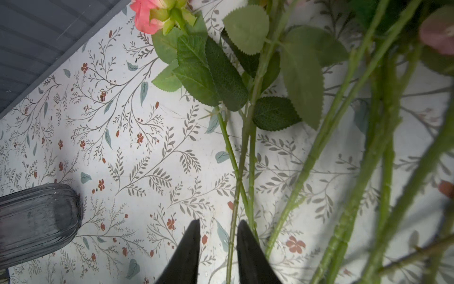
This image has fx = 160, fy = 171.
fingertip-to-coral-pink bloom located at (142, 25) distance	218 mm.
